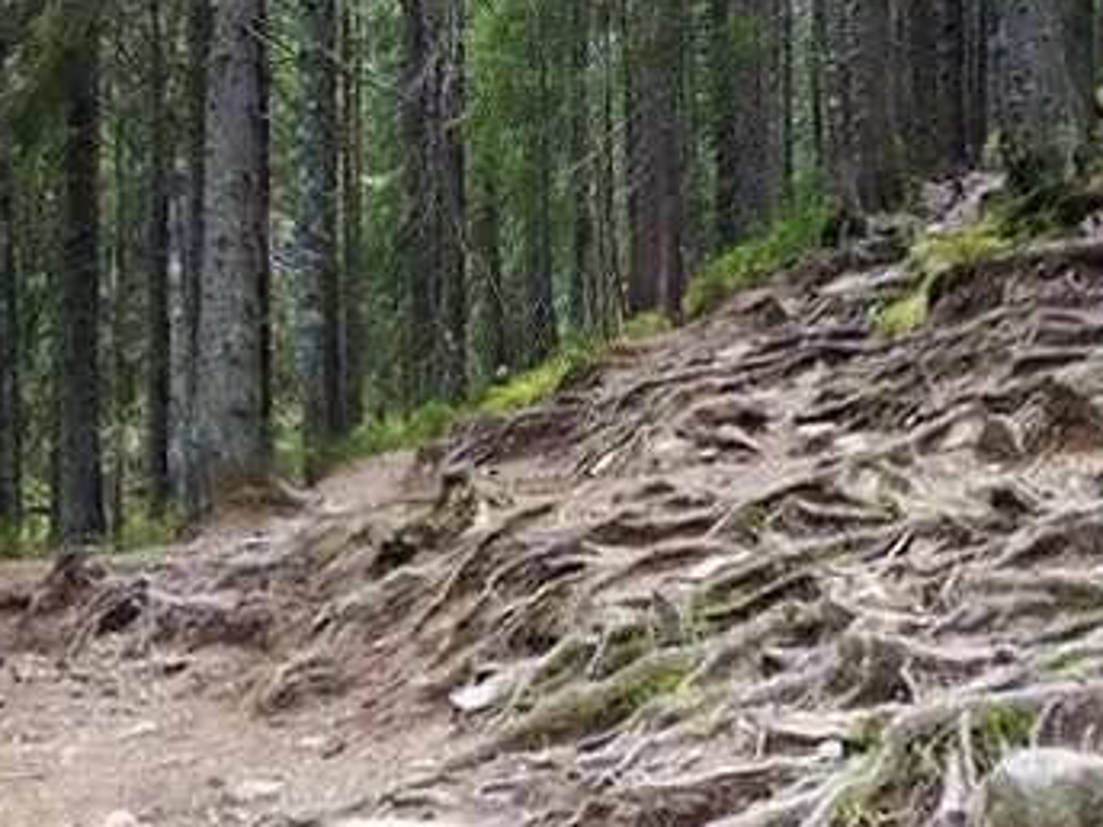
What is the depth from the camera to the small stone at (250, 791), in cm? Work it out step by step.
Edge pixels: (223, 794), (285, 785)
True span parallel to the image plane: about 23.0 cm
Span in pixels = sqrt((285 - 223)^2 + (794 - 785)^2) = 63 px
Focal length: about 1680 px
Distance = focal length * true span / span in pixels = 1680 * 23.0 / 63 = 613.3 cm
